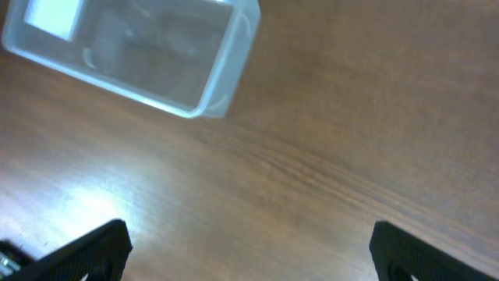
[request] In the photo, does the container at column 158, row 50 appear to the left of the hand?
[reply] yes
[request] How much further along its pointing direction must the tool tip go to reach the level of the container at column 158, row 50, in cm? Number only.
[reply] 35.1
